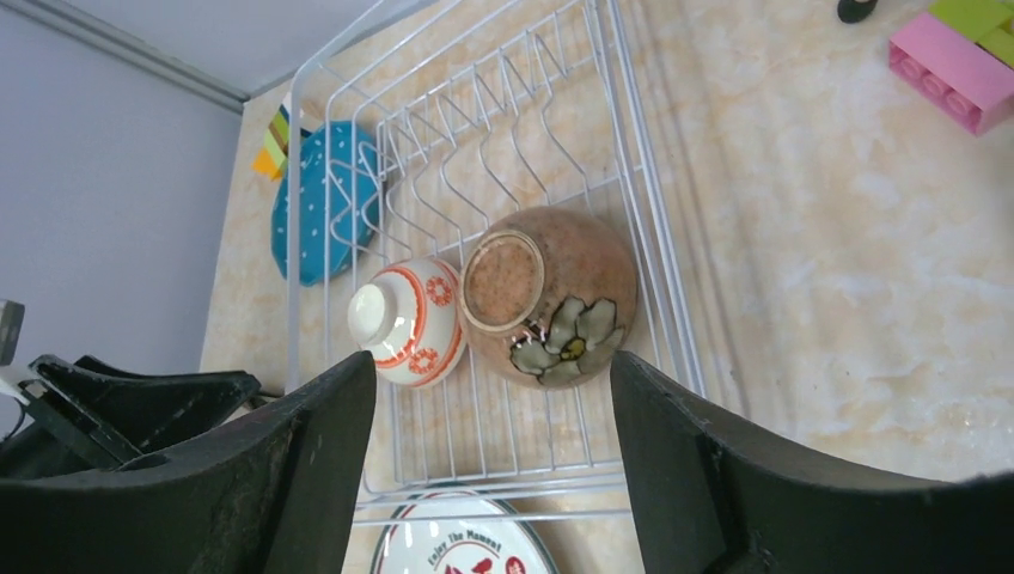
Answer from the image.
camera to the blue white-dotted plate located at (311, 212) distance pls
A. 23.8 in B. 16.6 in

A

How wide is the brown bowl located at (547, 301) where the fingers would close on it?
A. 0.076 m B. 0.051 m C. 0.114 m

C

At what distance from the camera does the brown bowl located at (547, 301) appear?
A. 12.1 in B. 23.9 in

A

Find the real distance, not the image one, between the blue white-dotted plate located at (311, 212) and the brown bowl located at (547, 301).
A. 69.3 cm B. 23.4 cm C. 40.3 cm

C

